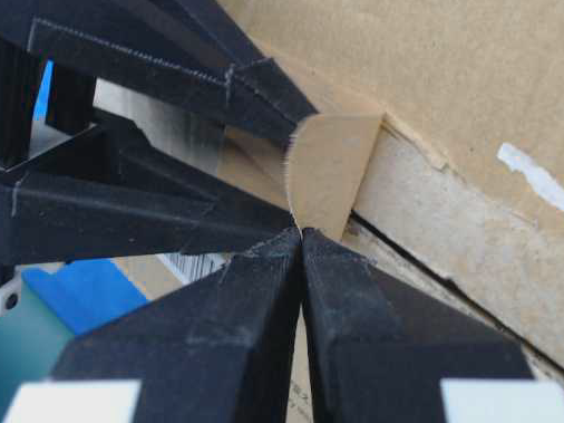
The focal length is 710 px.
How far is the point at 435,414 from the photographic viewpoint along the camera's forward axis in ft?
0.21

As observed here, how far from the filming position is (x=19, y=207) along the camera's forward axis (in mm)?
152

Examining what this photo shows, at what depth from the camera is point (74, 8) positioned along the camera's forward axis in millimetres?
126

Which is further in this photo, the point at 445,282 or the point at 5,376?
the point at 5,376

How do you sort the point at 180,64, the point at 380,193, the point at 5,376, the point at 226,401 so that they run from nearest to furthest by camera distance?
the point at 226,401 < the point at 180,64 < the point at 380,193 < the point at 5,376

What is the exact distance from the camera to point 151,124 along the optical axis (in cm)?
23.8

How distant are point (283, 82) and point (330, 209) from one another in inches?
1.45

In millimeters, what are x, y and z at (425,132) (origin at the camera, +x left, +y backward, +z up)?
(-32, -157, 18)

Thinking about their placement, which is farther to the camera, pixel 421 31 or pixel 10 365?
pixel 10 365

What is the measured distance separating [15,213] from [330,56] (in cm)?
8.2

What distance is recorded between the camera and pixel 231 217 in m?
0.16

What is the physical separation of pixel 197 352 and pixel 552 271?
9.2 centimetres

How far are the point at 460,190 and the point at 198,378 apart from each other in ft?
0.32

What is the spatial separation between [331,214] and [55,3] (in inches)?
3.19

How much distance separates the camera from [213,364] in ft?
0.23

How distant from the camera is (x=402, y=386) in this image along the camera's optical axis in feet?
0.23

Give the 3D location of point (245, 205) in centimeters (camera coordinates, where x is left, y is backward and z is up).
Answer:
(0.9, -16.9, 0.1)

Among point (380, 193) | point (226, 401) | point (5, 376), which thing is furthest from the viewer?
point (5, 376)

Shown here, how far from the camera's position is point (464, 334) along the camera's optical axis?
0.08m

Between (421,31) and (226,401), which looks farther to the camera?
(421,31)

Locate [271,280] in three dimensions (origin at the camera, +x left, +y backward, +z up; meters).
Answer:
(0.002, -0.105, -0.010)

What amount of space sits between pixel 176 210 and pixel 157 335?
3.25 inches

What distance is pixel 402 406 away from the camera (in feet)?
0.22
